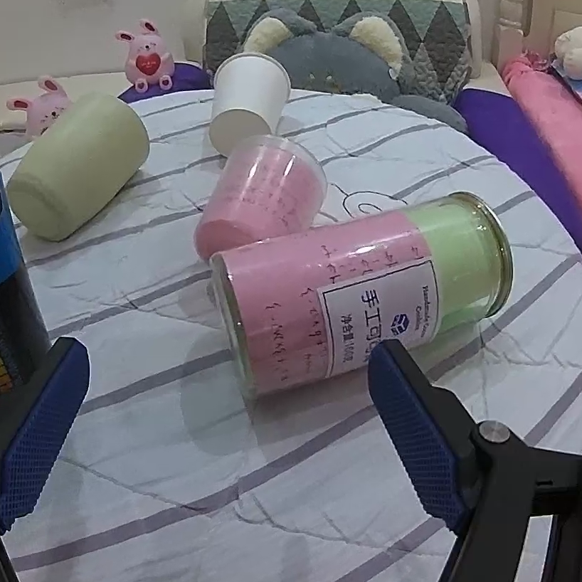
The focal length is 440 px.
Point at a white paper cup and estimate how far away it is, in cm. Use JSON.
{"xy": [252, 82], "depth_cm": 35.8}
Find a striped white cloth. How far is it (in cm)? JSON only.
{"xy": [204, 528], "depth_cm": 14.4}
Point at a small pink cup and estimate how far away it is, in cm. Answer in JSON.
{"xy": [271, 188], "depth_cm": 23.3}
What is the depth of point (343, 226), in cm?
18.5
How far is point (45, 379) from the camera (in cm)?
9.1
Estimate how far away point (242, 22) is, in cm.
99.3
